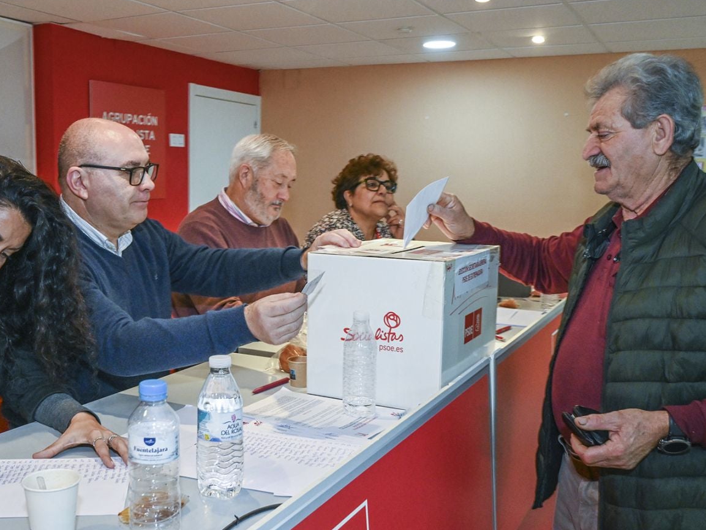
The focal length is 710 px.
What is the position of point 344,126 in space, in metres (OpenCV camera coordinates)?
(-0.09, -1.28, 6.64)

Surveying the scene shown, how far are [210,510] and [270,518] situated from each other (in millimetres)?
119

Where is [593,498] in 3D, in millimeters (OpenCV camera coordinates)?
(560, 547, 1707)

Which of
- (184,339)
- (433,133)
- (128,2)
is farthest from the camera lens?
(433,133)

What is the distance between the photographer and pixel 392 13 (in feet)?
14.2

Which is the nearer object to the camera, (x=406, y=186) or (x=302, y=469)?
(x=302, y=469)

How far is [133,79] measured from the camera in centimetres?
531

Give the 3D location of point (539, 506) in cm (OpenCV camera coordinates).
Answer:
(49, 63, 190)

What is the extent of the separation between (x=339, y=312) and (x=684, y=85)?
0.90m

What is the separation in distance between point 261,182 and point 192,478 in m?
2.13

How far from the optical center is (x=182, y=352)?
61.1 inches

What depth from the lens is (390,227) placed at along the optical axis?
13.7ft

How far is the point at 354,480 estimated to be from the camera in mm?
1352

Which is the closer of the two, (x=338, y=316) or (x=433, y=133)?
(x=338, y=316)

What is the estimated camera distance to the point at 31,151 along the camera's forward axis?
15.5ft

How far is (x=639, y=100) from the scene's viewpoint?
1587 mm

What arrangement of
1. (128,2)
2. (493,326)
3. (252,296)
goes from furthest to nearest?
(128,2) → (252,296) → (493,326)

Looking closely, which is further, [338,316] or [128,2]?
[128,2]

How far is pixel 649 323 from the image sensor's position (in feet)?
4.84

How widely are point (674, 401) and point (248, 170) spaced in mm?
2227

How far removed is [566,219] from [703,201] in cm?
461

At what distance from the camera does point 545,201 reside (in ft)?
19.8

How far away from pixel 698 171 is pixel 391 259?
68 cm
